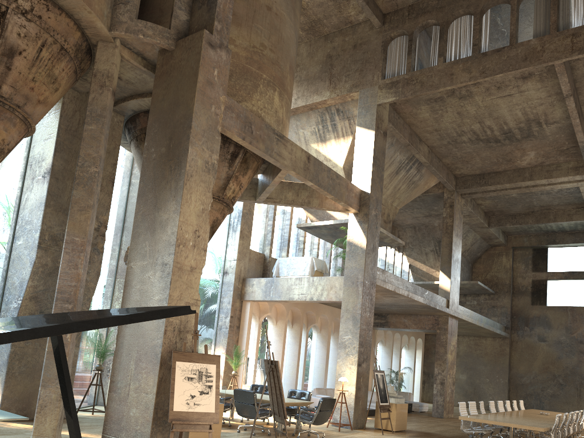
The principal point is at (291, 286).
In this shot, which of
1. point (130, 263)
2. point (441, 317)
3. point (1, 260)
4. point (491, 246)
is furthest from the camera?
point (1, 260)

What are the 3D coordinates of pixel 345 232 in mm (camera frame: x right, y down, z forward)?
(1869, -1886, 17566)

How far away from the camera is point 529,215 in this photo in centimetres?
2319

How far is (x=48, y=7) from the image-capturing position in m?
7.22

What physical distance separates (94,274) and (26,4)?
4.82 m

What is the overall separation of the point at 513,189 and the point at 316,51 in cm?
925

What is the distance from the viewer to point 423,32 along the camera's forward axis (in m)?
17.7

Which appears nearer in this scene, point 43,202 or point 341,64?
point 43,202

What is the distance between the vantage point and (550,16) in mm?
11865

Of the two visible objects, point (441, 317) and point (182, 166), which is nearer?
point (182, 166)

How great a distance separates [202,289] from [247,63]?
4806cm

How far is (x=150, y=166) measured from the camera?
7929 mm

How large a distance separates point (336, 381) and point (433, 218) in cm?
1312

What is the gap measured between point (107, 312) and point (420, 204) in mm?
22191

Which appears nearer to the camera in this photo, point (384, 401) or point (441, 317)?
point (384, 401)

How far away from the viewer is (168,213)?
746cm

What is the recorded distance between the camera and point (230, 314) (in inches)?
619

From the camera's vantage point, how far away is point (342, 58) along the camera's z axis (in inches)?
586

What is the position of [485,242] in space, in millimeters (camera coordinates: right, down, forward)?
(10321, -2358, 26796)

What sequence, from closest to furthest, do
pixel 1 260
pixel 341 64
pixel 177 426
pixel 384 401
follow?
pixel 177 426 < pixel 384 401 < pixel 341 64 < pixel 1 260

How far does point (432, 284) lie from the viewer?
25891mm

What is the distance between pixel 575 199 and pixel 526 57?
11447 mm

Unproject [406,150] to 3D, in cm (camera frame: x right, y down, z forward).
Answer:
(399, -472, 1742)
